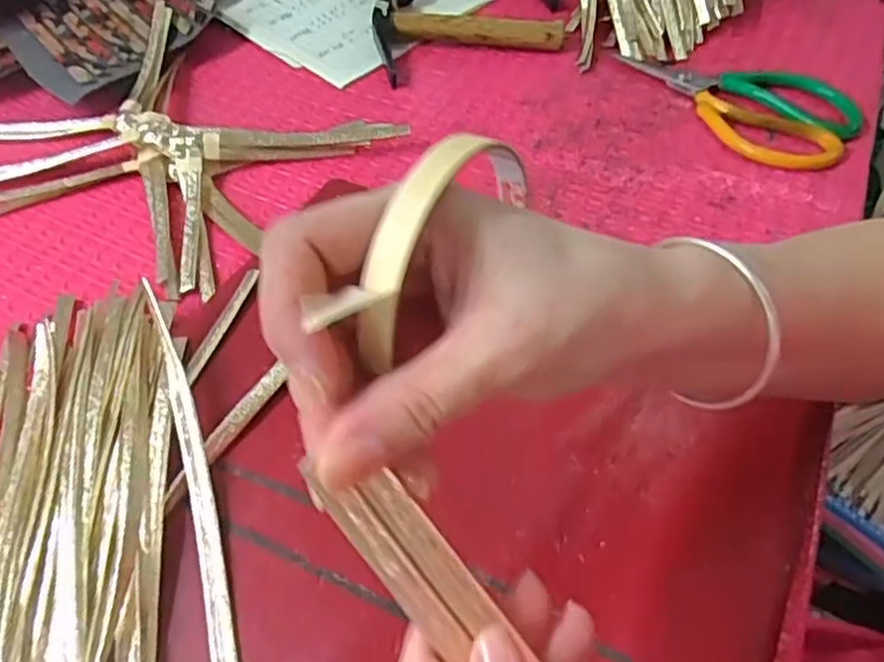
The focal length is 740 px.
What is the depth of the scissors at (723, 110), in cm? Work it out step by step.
Opposite edges: (617, 55), (863, 127)
Physical size across the line of sight ~ 18.4 cm
Size in pixels = sqrt((863 - 617)**2 + (127 - 55)**2) = 256 px
Depth = focal length * physical size / size in pixels = 740 * 18.4 / 256 = 53.2 cm
